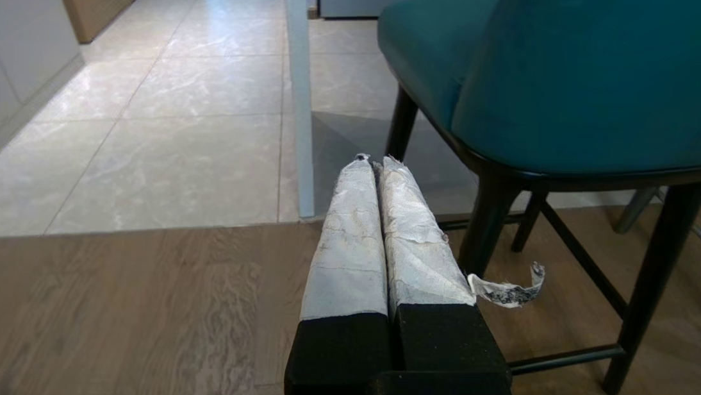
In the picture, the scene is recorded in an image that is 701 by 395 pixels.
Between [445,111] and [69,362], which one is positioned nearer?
[445,111]

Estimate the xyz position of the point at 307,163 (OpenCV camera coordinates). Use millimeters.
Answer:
(-107, -87, 1038)

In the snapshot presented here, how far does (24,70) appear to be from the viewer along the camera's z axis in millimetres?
1472

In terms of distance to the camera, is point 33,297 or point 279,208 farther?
point 279,208

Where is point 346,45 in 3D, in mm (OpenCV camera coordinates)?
(-20, -791, 2154)

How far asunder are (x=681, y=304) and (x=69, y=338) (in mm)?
1361

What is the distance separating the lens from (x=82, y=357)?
823 mm

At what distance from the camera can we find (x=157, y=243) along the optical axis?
3.471ft

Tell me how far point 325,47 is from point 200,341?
1.677 meters

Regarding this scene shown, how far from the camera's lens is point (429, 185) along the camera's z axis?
1.285 meters

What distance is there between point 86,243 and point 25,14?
41.51 inches

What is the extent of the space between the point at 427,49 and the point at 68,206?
1138 mm

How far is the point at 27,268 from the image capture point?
985 mm

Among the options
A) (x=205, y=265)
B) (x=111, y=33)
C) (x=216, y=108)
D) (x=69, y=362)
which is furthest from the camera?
(x=111, y=33)

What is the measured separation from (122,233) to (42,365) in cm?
36.5

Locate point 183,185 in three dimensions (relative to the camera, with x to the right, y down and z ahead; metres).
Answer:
(-0.506, -0.038, 1.248)

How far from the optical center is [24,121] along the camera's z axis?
1.473 meters

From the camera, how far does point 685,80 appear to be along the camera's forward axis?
31.5 cm

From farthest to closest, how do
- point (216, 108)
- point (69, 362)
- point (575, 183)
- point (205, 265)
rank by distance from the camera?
1. point (216, 108)
2. point (205, 265)
3. point (69, 362)
4. point (575, 183)

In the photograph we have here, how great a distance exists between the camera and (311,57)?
204.0 centimetres

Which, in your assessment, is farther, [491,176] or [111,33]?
[111,33]

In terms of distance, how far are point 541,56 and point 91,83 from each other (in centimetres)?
198.9

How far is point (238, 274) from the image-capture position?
996mm
